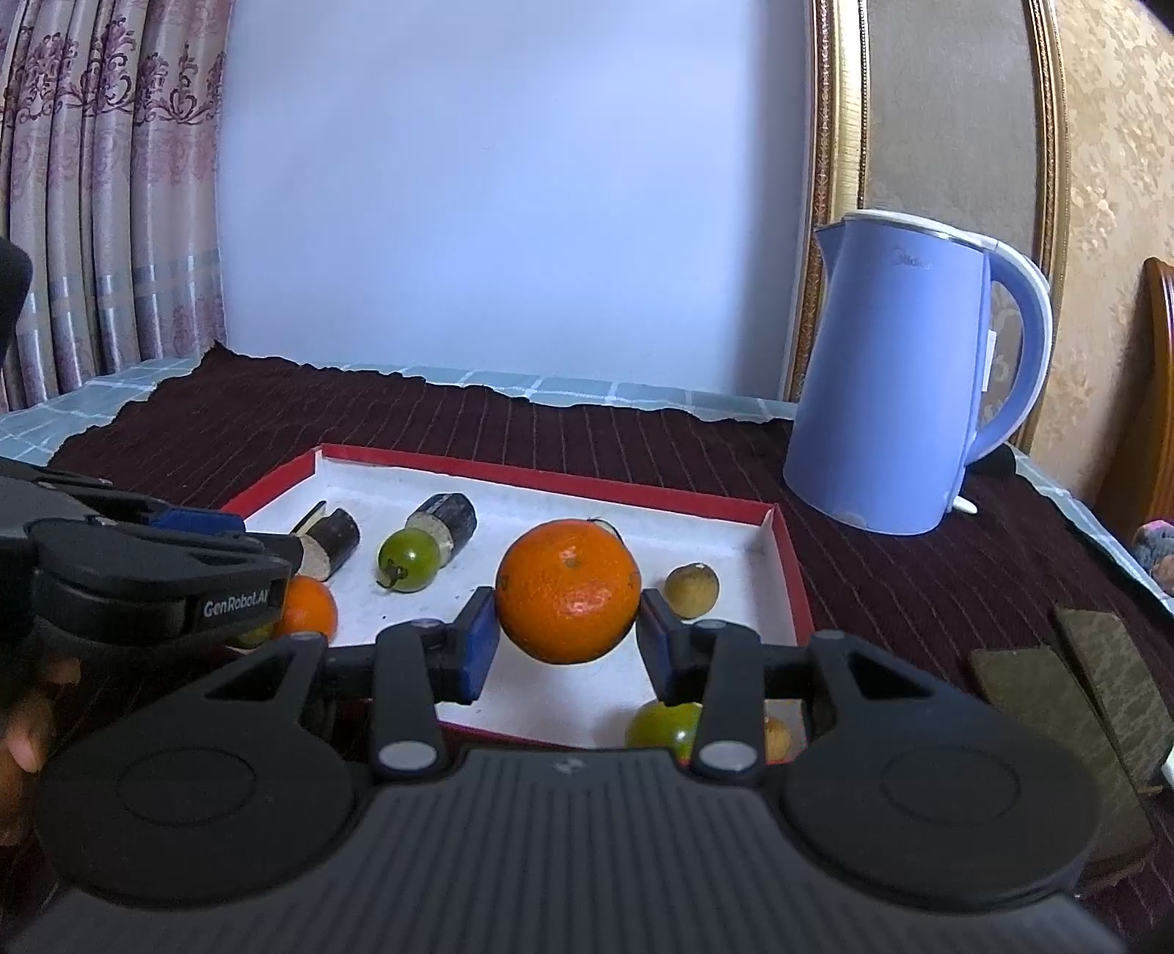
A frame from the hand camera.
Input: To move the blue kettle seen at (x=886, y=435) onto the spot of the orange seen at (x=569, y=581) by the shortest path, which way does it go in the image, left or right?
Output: Left
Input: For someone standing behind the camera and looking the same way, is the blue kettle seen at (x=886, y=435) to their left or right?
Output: Right
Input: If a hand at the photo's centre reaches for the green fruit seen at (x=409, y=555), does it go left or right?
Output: Left
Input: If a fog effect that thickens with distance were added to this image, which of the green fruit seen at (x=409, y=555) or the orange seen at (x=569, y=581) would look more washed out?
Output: The green fruit
